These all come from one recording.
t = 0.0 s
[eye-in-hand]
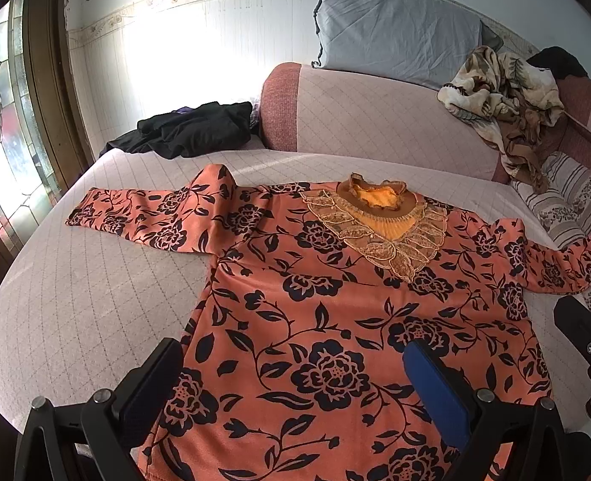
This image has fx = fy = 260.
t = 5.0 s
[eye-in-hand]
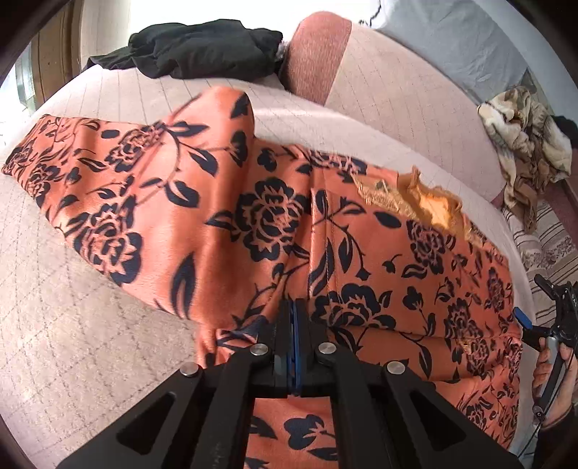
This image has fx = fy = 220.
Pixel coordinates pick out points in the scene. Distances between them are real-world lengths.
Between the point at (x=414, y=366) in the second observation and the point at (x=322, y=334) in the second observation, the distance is 12.5 cm.
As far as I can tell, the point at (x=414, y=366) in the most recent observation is 14.6 cm from the camera.
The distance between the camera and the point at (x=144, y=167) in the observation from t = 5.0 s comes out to 12.8 cm.
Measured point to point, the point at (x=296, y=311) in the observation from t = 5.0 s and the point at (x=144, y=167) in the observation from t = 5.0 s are 14.3 cm apart.
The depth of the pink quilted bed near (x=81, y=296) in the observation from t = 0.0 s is 27.3 cm.
